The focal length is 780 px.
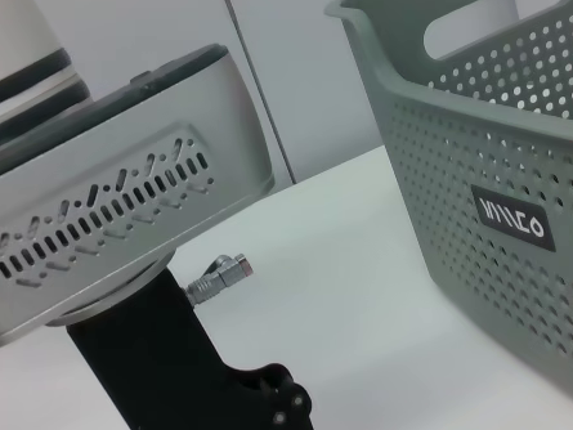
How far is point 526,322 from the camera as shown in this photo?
1.259ft

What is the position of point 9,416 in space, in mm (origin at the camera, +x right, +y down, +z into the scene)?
(-197, 143, 561)

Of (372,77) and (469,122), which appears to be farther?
(372,77)

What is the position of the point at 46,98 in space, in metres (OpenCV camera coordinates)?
(-0.076, -0.037, 0.250)

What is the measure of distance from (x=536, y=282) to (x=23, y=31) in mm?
240

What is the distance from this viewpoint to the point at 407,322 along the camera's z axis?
1.603 ft

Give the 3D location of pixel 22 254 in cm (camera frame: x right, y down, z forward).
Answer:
(-8.0, 1.2, 23.9)

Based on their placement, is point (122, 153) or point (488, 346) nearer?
point (122, 153)

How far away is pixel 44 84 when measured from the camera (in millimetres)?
250

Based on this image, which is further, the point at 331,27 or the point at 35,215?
the point at 331,27

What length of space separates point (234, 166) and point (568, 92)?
1.171 feet

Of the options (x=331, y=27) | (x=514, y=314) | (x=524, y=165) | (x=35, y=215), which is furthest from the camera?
(x=331, y=27)

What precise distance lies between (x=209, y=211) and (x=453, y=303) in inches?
10.77

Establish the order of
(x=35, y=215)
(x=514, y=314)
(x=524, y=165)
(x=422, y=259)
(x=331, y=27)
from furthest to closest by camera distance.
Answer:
(x=331, y=27), (x=422, y=259), (x=514, y=314), (x=524, y=165), (x=35, y=215)

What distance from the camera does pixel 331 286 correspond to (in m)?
0.56

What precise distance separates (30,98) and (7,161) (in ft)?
0.09

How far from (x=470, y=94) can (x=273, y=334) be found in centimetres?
20.8

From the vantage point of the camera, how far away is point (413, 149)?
1.384 ft

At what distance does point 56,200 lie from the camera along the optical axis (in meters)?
0.24

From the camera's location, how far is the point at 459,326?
0.47 metres

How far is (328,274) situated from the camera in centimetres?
57.7

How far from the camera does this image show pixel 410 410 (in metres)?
0.42

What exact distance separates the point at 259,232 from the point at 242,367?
0.20m
